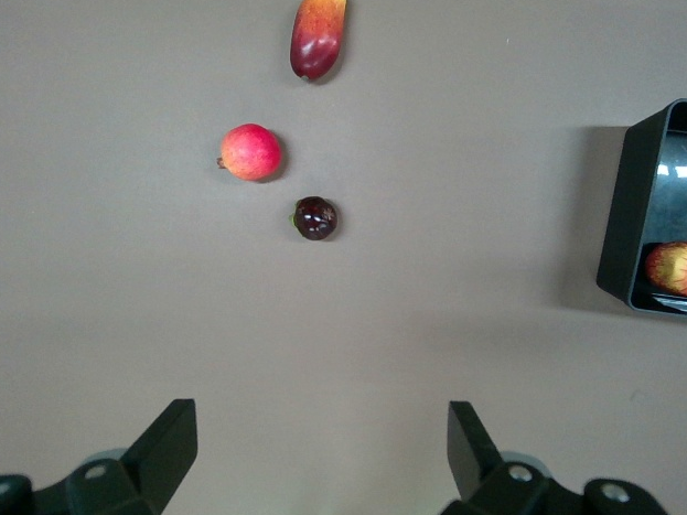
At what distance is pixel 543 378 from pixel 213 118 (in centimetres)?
61.4

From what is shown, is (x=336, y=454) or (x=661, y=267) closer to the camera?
(x=661, y=267)

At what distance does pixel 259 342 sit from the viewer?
65.8cm

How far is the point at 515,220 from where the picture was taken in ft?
1.952

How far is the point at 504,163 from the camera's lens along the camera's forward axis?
1.932ft

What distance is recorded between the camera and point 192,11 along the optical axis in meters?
0.614

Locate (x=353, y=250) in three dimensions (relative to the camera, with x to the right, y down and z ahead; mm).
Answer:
(15, -9, 626)

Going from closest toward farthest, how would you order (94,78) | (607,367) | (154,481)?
(154,481)
(607,367)
(94,78)

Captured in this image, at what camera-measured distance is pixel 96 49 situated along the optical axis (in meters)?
0.637

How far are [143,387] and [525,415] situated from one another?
596 mm

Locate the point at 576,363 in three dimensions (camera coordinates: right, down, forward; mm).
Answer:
(335, 153, 606)

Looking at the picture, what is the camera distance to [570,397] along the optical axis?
61.2cm

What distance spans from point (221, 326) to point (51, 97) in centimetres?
43.4

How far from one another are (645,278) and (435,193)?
0.312 metres

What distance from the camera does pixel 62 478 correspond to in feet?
2.380

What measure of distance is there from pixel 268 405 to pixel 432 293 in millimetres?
309

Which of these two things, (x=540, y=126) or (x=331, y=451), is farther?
(x=331, y=451)

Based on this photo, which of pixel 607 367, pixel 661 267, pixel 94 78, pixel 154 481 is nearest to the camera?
pixel 154 481

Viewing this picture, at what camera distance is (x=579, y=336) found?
0.602 metres

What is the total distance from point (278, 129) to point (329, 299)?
0.258m

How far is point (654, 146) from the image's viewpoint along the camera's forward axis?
48.6 centimetres

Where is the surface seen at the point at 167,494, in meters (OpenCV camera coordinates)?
(-0.053, 0.072, 0.128)

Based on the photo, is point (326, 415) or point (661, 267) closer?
point (661, 267)
